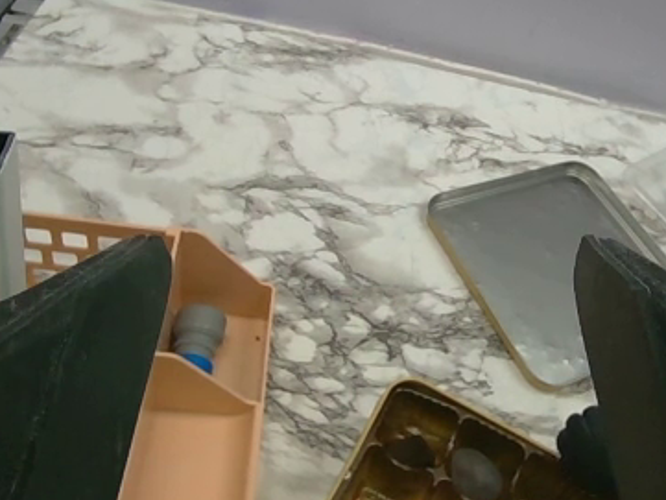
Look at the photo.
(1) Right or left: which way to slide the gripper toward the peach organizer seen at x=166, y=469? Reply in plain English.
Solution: Going by the photo, left.
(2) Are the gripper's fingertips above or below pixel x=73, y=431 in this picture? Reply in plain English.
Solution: In the picture, the gripper's fingertips are above pixel x=73, y=431.
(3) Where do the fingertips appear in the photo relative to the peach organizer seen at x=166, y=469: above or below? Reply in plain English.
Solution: In the photo, the fingertips are above the peach organizer seen at x=166, y=469.
